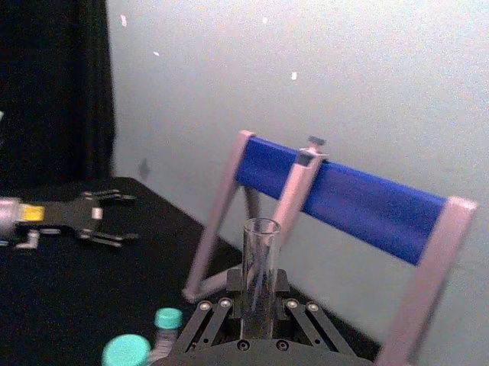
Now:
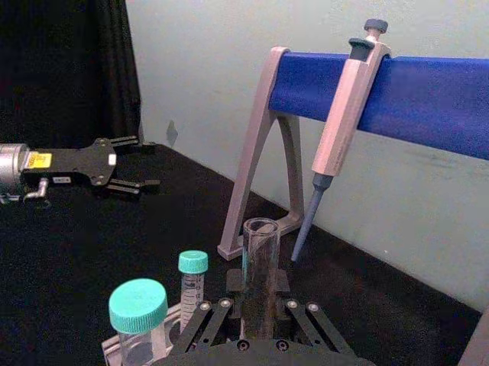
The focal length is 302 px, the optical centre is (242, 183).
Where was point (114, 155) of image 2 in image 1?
[98, 209]
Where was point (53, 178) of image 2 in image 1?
[43, 230]
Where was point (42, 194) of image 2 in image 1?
[33, 246]
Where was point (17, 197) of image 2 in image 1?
[4, 243]
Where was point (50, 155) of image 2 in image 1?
[41, 208]
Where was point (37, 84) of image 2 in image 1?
[13, 112]
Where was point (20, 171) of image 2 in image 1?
[15, 223]
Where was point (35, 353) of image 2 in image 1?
out of view
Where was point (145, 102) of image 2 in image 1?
[120, 137]
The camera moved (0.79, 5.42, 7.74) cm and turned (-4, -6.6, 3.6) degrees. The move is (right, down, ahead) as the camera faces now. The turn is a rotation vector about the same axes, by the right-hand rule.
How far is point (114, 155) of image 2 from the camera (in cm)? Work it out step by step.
Match in image 1: (98, 209)
Lens distortion: small
Corrected for the turn = (98, 209) rotated by (4, 6.6, -3.6) degrees = (140, 195)
Shift in y = 195 - 155 = 40 px
Pixels from centre = 195 - 183 = 12 px
Depth = (focal length * move down - pixels from centre * move ahead) / shift = (302 * 5.42 - 12 * 7.74) / 40 = (1636.84 - 92.88) / 40 = 1543.96 / 40 = 38.6 cm
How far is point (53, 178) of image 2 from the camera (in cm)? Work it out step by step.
Match in image 1: (43, 230)
Lens distortion: small
Corrected for the turn = (43, 230) rotated by (4, 6.6, -3.6) degrees = (93, 217)
Shift in x = 93 - 53 = 40 px
Pixels from centre = 93 - 242 = -149 px
Depth = (focal length * move right - pixels from centre * move ahead) / shift = (302 * 0.79 - (-149) * 7.74) / 40 = (238.58 - (-1153.26)) / 40 = 1391.84 / 40 = 34.8 cm
